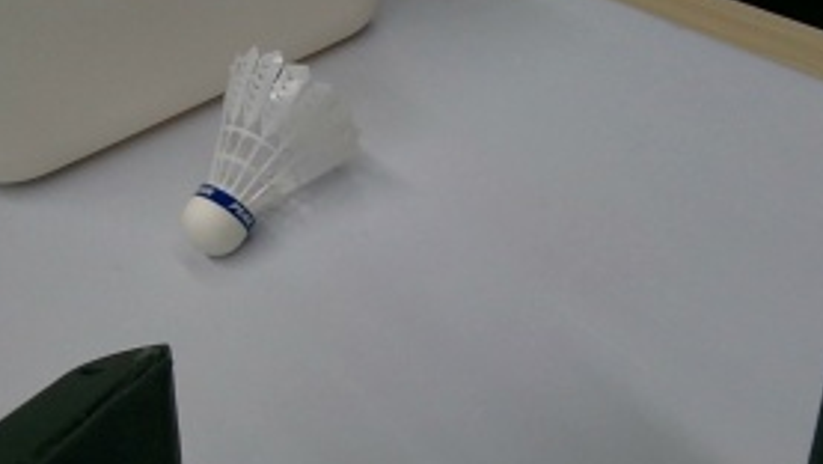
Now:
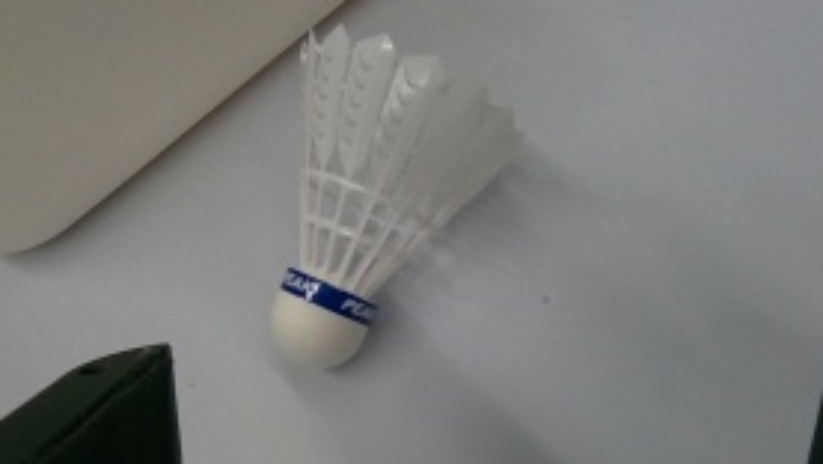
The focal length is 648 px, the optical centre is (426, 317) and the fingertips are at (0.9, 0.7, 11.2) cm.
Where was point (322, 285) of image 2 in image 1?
[221, 191]
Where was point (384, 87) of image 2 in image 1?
[274, 78]
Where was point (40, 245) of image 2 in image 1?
[24, 181]
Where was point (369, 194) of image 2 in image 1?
[258, 140]
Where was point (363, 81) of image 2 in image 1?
[262, 74]
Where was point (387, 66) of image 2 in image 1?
[277, 68]
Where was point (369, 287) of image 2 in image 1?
[251, 203]
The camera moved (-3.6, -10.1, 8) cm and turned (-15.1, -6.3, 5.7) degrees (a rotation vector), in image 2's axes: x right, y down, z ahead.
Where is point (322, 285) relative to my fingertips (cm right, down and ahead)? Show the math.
Same point in image 1: (221, 191)
Lens distortion: small
Without the rotation = (221, 191) rotated by (15.1, 6.3, -5.7) degrees = (262, 26)
Parallax in y = 26 - 285 = -259 px
Pixels from centre = 26 - 317 = -291 px
Depth = (focal length × move down - pixels from centre × move ahead) / parallax = (648 × (-10.1) - (-291) × 8) / (-259) = (-6544.8 - (-2328)) / (-259) = -4216.8 / (-259) = 16.3 cm
Right of the camera = (x - centre x) × depth / focal length = (322 - 426) × 16.3 / 648 = -2.6 cm
Down from the camera = (y - centre y) × depth / focal length = (285 - 317) × 16.3 / 648 = -0.8 cm
From the fingertips = (right, down, depth) - fingertips = (-2.6, -0.8, 16.3) - (0.9, 0.7, 11.2) = (-3.5, -1.5, 5.1) cm
Would the fingertips close on that exact spot? no
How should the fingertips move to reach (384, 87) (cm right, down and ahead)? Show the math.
Same point in image 1: (274, 78)
Lens distortion: small
Without the rotation = (274, 78) rotated by (15.1, 6.3, -5.7) degrees = (297, -118)
Parallax in y = -118 - 87 = -205 px
Pixels from centre = -118 - 317 = -435 px
Depth = (focal length × move down - pixels from centre × move ahead) / parallax = (648 × (-10.1) - (-435) × 8) / (-205) = (-6544.8 - (-3480)) / (-205) = -3064.8 / (-205) = 15.0 cm
Right of the camera = (x - centre x) × depth / focal length = (384 - 426) × 15.0 / 648 = -1.0 cm
Down from the camera = (y - centre y) × depth / focal length = (87 - 317) × 15.0 / 648 = -5.3 cm
From the fingertips = (right, down, depth) - fingertips = (-1.0, -5.3, 15.0) - (0.9, 0.7, 11.2) = (-1.9, -6.0, 3.8) cm
Would the fingertips close on that exact spot? no
